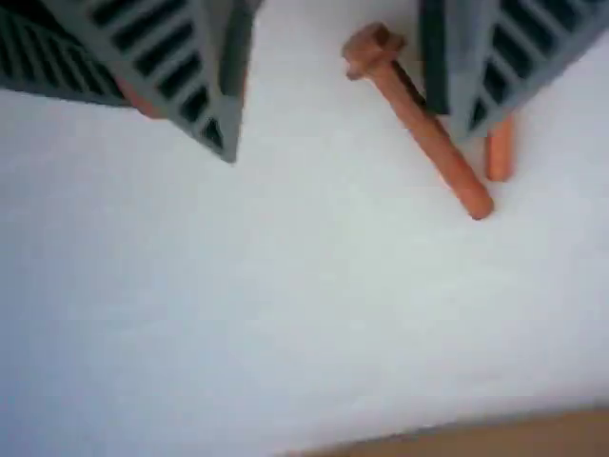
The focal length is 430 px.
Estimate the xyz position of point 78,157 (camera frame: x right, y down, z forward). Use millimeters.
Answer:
(-135, -41, 271)

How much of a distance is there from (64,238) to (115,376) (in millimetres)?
90

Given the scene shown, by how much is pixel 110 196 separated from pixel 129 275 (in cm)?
5.1

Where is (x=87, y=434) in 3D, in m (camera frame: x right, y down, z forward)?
(-0.109, 0.111, 0.229)

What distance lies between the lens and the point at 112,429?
0.761 feet

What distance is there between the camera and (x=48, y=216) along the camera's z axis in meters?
0.269

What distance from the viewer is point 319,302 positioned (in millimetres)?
254

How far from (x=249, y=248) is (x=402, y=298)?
0.306 feet

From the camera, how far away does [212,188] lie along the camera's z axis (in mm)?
258

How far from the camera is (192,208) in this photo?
26.2 centimetres

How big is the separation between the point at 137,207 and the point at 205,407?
0.124 meters

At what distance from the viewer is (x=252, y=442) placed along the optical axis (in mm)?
241

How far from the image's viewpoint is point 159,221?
0.265m

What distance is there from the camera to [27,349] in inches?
9.44
